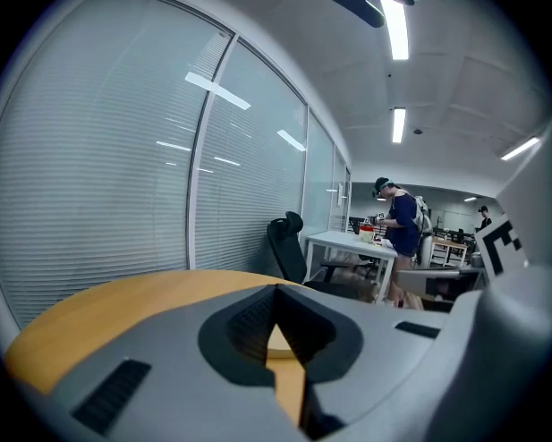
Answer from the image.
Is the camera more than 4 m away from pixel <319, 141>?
nope

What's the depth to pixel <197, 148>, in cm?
53.3 cm

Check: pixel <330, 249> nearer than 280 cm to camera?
yep

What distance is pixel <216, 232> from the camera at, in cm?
69.8 cm

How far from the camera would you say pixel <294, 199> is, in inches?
49.2 in

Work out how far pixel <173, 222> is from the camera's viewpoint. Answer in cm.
52.0 cm

